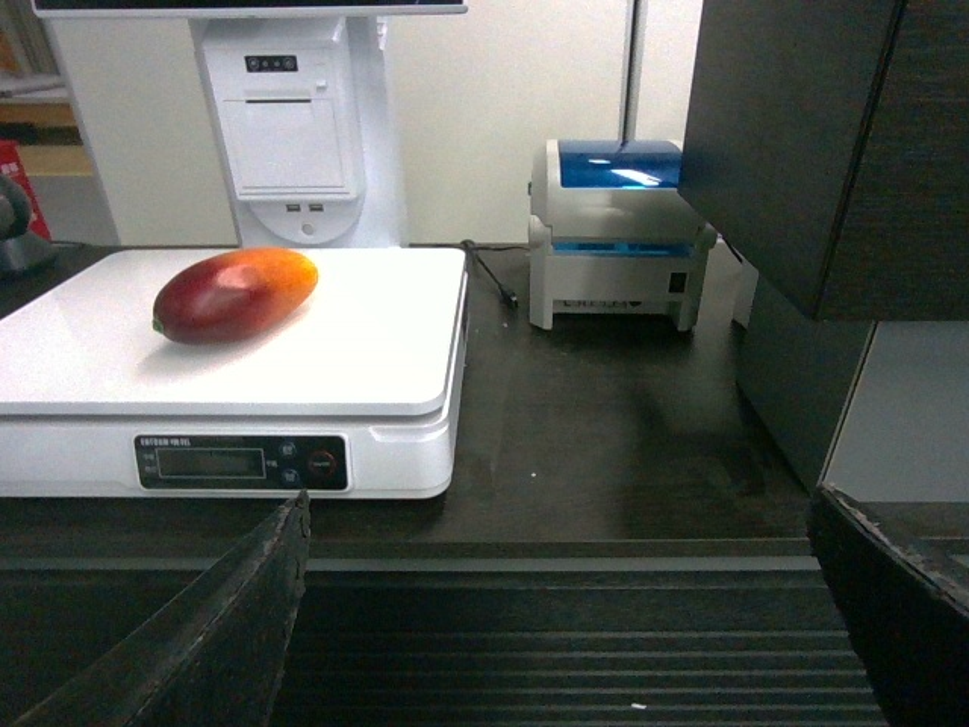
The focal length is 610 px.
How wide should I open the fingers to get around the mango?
~6.2 cm
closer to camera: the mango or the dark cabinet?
The dark cabinet
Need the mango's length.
~10.9 cm
